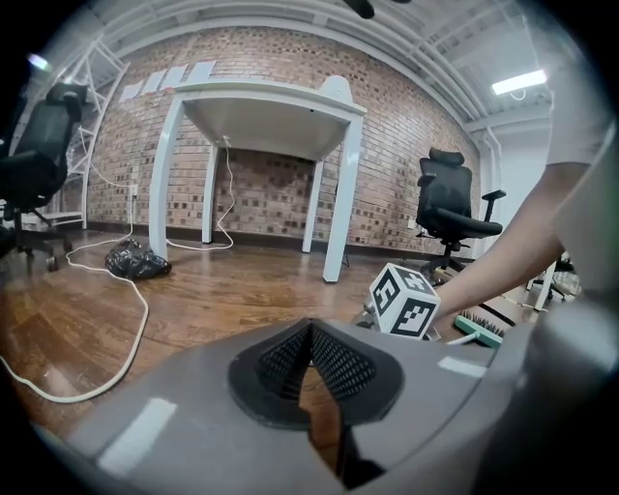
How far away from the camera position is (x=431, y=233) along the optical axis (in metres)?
0.92

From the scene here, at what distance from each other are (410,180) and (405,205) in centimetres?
28.2

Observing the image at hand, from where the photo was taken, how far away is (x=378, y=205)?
4.043ft

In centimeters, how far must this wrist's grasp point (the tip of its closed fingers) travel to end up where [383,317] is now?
11.0

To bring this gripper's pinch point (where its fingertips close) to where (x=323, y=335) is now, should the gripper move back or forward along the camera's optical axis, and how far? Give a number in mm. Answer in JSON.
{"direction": "back", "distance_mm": 19}

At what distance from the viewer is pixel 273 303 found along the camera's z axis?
40.5cm

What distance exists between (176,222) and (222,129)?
0.75m

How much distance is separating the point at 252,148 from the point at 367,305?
112.4 cm

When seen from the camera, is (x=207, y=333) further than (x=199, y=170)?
No

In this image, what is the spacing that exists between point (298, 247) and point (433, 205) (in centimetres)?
117.4

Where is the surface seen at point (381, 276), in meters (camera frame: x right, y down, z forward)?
(0.110, 0.045, 0.207)

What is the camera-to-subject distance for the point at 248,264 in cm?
67.3

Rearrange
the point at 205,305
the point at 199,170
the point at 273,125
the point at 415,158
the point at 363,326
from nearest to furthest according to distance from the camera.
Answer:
the point at 363,326 → the point at 205,305 → the point at 273,125 → the point at 199,170 → the point at 415,158

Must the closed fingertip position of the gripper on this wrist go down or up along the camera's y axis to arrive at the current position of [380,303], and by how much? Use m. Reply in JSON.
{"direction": "down", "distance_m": 0.025}

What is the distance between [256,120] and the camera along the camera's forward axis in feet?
1.76

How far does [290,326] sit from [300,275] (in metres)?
0.56

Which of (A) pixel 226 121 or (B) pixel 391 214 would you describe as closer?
(A) pixel 226 121

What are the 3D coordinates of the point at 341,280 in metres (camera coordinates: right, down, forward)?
(0.148, 0.156, 0.648)

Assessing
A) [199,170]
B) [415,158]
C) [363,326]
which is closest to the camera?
[363,326]

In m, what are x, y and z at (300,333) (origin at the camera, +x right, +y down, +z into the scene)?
(-0.006, 0.062, 0.095)

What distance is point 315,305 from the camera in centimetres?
42.5

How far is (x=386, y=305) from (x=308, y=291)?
0.36 m

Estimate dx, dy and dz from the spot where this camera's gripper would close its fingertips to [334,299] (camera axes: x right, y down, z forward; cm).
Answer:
(7.6, 12.6, 36.7)

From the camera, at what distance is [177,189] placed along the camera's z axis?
0.82 m

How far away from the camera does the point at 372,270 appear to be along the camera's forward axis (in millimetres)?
868

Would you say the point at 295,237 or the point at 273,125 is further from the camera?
the point at 295,237

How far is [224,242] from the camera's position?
0.99 metres
